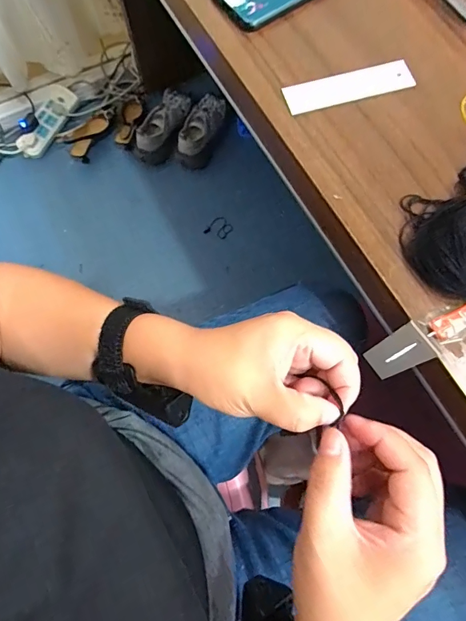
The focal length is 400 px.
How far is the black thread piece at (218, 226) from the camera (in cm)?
119.1
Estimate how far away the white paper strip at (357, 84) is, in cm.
38.7
